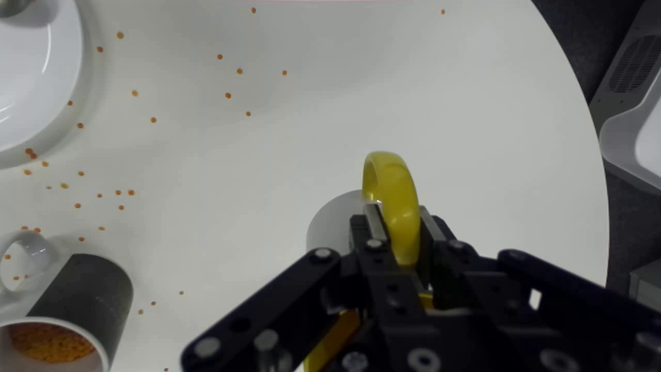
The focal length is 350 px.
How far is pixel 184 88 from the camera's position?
1.013 ft

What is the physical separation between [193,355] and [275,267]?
303 millimetres

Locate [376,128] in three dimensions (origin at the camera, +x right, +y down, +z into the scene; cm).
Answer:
(5.4, -6.0, 37.3)

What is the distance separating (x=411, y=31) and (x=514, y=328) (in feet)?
1.108

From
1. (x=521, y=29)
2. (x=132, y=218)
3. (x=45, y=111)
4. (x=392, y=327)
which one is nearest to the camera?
(x=392, y=327)

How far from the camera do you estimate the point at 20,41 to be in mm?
263

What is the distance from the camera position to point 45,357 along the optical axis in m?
0.290

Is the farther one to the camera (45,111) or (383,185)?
(45,111)

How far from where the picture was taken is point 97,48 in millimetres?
282

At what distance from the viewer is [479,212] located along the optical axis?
445 millimetres

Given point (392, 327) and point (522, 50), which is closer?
point (392, 327)

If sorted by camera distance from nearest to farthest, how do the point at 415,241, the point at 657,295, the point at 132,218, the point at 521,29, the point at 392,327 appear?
the point at 392,327
the point at 415,241
the point at 132,218
the point at 521,29
the point at 657,295

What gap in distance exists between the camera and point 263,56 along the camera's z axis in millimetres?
322

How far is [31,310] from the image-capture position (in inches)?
9.14

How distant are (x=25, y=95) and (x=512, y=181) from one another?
1.655ft

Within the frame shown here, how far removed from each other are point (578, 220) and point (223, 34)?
0.525m

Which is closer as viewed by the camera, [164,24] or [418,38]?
[164,24]

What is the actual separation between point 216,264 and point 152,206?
8.5 cm

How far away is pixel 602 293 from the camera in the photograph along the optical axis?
0.332 ft

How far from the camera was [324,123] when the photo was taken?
13.97 inches

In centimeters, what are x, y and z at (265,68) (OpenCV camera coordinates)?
(-5.5, -10.7, 32.5)

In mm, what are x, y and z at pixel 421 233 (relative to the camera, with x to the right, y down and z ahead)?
(41, 20, 150)

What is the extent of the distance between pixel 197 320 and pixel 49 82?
25.2 centimetres
